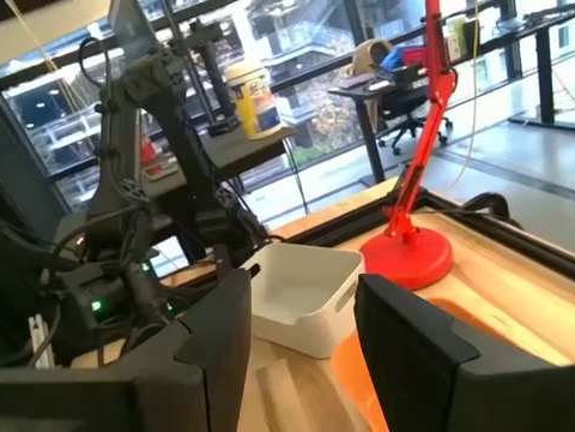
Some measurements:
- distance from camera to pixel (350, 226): 0.77 m
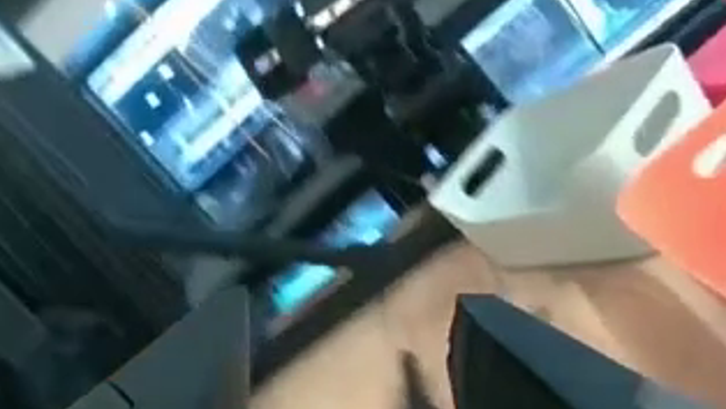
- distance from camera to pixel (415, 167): 1.16 m
